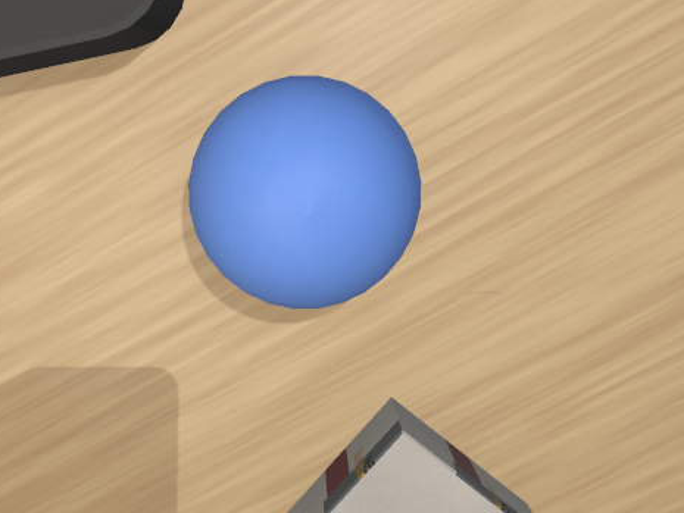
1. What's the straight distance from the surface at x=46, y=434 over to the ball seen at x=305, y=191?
14.8 centimetres.
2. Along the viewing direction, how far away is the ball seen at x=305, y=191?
18.5 centimetres.
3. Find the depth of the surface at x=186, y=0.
23.8 centimetres.
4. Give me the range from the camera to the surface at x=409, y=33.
24.4 centimetres.
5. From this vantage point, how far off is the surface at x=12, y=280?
25.1 centimetres.
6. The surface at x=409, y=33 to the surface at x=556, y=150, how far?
6.2 centimetres.
